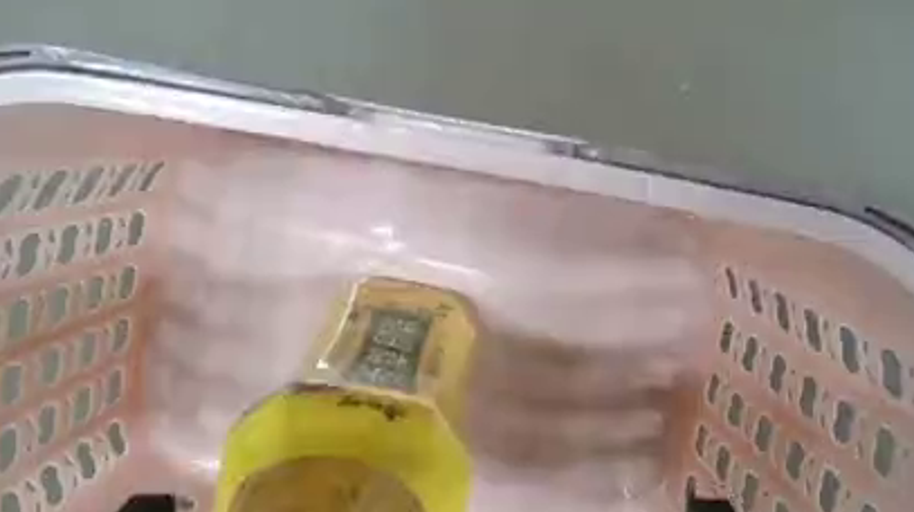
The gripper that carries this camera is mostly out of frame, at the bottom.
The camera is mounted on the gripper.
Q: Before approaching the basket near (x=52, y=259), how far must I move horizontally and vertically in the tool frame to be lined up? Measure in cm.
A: 13.7 left, 2.3 up
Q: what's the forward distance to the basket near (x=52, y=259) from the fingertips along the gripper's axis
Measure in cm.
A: 13.5
